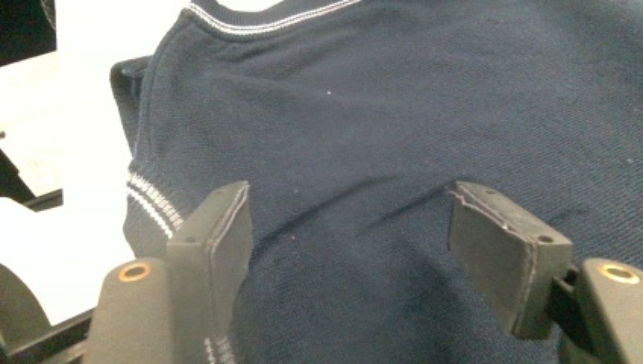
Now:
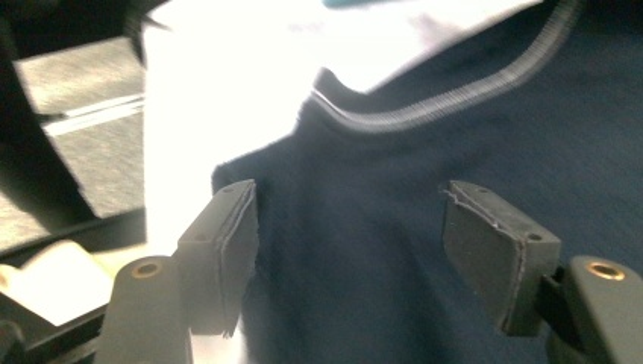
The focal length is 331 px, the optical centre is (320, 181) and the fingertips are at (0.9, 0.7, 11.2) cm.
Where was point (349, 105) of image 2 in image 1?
[231, 19]
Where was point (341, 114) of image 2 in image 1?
[225, 26]
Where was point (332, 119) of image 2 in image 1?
[215, 28]
